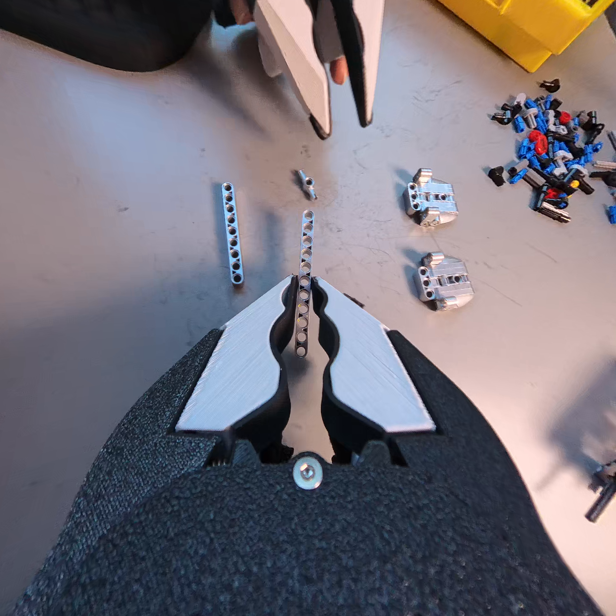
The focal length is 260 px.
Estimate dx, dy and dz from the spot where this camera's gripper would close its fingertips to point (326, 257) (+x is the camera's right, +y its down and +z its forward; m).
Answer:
(0.013, -0.021, 0.026)

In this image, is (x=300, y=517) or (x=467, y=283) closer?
(x=300, y=517)

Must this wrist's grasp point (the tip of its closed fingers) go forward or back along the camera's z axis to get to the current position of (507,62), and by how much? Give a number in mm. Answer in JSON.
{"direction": "forward", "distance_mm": 101}

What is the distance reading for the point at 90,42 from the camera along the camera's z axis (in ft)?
0.585

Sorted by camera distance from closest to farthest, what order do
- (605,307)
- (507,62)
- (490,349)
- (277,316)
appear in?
(277,316), (490,349), (605,307), (507,62)

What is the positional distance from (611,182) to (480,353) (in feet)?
0.704

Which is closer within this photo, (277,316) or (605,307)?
(277,316)

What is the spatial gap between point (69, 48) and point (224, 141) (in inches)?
4.87

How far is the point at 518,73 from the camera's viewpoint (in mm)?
252

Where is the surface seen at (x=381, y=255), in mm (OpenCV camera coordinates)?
(53, -38, 185)

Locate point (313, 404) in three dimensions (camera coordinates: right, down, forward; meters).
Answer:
(0.003, 0.058, 0.155)

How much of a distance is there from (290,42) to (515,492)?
195 mm

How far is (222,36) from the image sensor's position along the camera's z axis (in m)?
0.212

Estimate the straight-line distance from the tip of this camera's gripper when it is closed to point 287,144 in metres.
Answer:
0.119

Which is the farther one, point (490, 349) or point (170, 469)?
point (490, 349)

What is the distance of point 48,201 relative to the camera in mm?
161

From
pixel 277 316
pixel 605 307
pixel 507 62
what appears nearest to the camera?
pixel 277 316

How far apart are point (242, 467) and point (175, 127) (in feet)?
0.739

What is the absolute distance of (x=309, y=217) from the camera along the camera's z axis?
0.161 metres

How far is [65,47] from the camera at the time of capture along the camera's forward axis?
18.3cm

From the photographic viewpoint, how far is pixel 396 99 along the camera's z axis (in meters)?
0.222

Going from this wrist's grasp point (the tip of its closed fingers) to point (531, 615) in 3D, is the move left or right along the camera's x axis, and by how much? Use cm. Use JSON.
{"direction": "right", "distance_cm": 3.2}

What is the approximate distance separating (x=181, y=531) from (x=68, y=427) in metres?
0.140

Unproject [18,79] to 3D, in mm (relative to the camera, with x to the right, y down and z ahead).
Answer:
(-198, -156, 177)

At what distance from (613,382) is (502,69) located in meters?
0.293

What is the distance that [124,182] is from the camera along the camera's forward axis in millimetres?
171

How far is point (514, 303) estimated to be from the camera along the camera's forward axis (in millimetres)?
191
